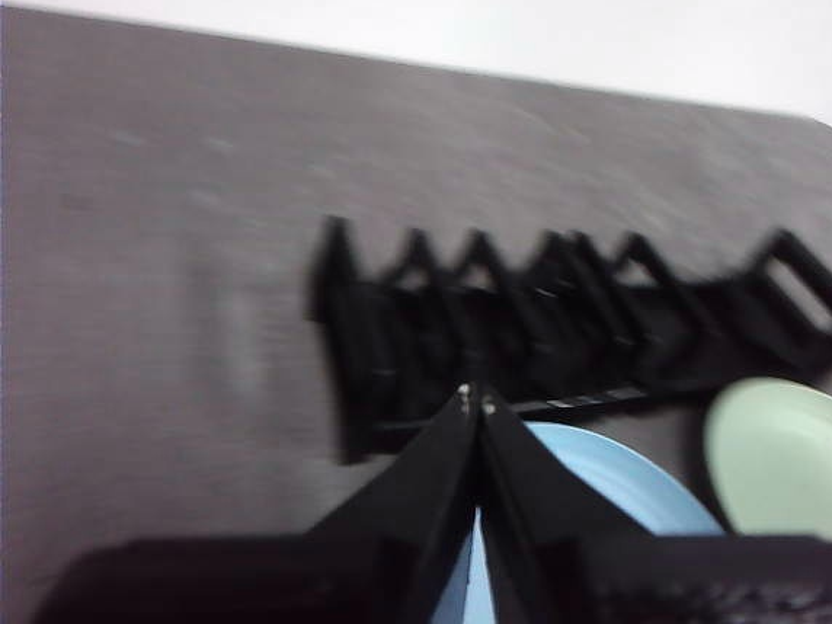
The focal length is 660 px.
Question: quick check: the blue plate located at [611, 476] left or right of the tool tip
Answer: right

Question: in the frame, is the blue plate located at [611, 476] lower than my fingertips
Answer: yes

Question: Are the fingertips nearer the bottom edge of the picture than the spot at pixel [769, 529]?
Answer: no

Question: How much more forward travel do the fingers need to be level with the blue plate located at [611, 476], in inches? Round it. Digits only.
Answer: 8

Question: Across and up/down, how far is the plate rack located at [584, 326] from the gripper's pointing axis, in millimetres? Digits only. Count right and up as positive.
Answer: 69, -107

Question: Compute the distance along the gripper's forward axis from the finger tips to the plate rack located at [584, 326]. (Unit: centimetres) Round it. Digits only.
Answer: 27

